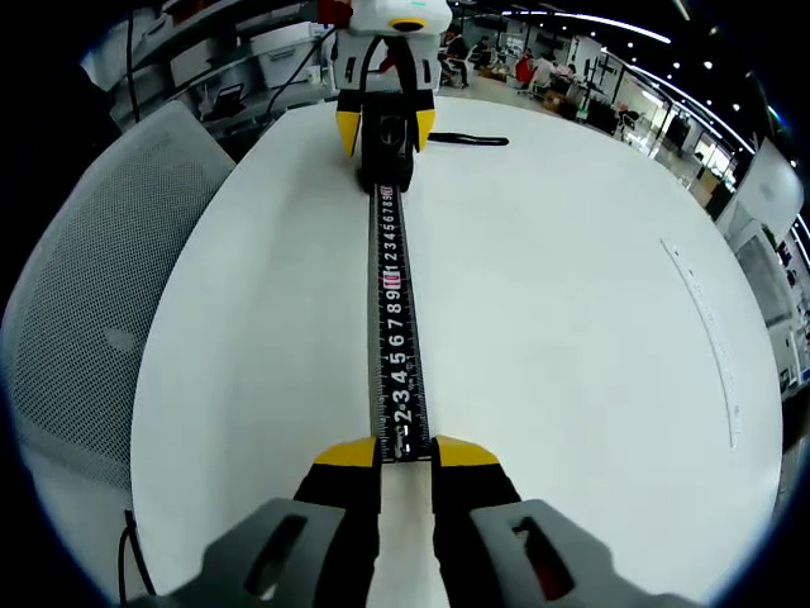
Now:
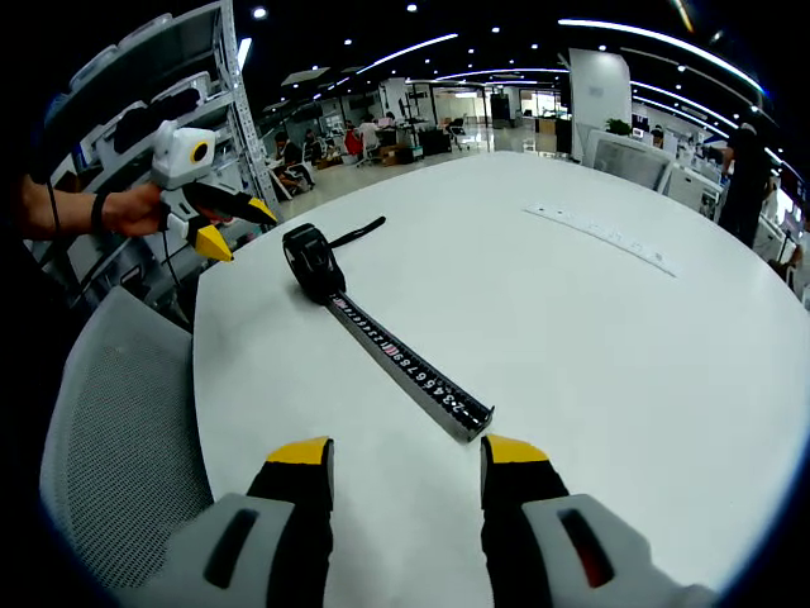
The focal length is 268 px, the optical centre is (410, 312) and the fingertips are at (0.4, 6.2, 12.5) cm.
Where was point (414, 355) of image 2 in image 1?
[411, 305]
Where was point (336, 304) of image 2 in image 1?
[380, 197]
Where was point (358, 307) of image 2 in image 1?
[403, 214]
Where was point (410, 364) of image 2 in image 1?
[398, 312]
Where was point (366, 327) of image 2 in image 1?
[390, 236]
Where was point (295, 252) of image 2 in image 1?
[369, 117]
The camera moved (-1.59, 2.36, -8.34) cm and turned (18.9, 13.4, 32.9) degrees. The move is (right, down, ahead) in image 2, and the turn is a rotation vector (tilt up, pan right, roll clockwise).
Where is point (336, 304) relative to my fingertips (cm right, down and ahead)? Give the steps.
Match in image 1: (380, 197)
Lens distortion: small
With the camera's turn undone = (380, 197) rotated by (-18.9, -13.4, -32.9) degrees = (286, 335)
Disparity in x = 286 - 336 = -50 px
Pixels from centre = 286 - 410 = -124 px
Depth = (focal length * move right - pixels from centre * move ahead) / disparity = (268 * (-1.59) - (-124) * (-8.34)) / (-50) = (-426.12 - 1034.16) / (-50) = -1460.28 / (-50) = 29.2 cm
Right of the camera ≈ -8.3 cm
Down from the camera ≈ -0.8 cm
Offset = (right, down, depth) - fingertips = (-8.3, -0.8, 29.2) - (0.4, 6.2, 12.5) = (-8.7, -7.0, 16.7) cm
Is that point where the fingertips would close? no
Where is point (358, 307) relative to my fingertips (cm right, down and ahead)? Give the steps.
Match in image 1: (403, 214)
Lens distortion: small
With the camera's turn undone = (403, 214) rotated by (-18.9, -13.4, -32.9) degrees = (316, 337)
Disparity in x = 316 - 358 = -42 px
Pixels from centre = 316 - 410 = -94 px
Depth = (focal length * move right - pixels from centre * move ahead) / disparity = (268 * (-1.59) - (-94) * (-8.34)) / (-42) = (-426.12 - 783.96) / (-42) = -1210.08 / (-42) = 28.8 cm
Right of the camera = (x - centre x) * depth / focal length = (358 - 410) * 28.8 / 268 = -5.6 cm
Down from the camera = (y - centre y) * depth / focal length = (307 - 312) * 28.8 / 268 = -0.5 cm
Offset = (right, down, depth) - fingertips = (-5.6, -0.5, 28.8) - (0.4, 6.2, 12.5) = (-6.0, -6.7, 16.3) cm
Is that point where the fingertips would close? no
